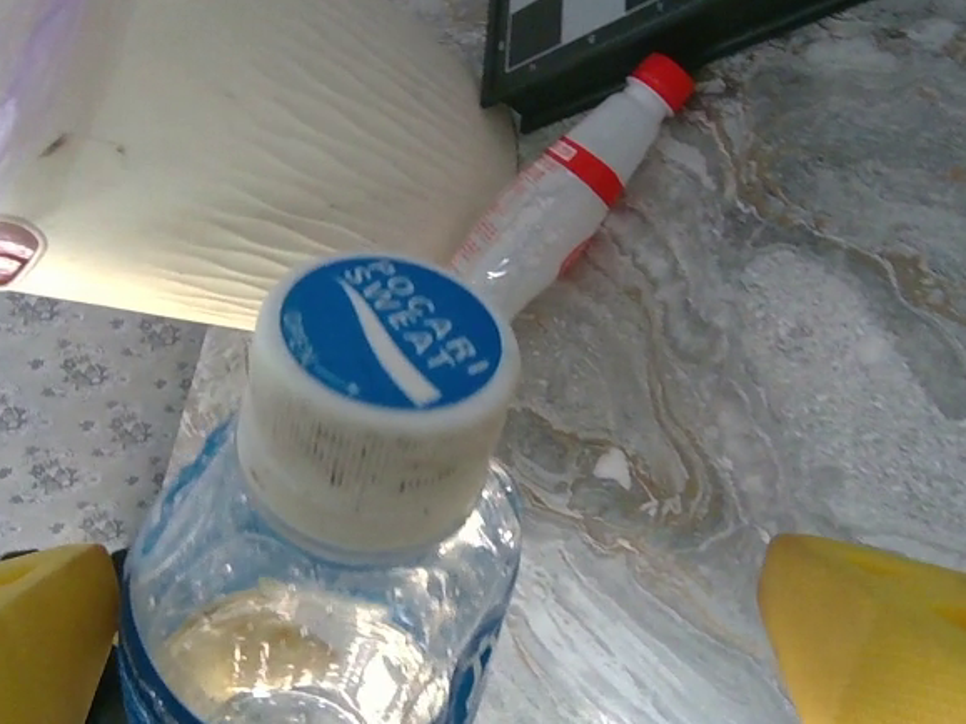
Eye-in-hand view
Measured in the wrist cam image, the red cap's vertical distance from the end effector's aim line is 4.3 centimeters up.
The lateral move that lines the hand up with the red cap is 11.6 centimeters right.
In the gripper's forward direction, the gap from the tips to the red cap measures 28.0 centimeters.
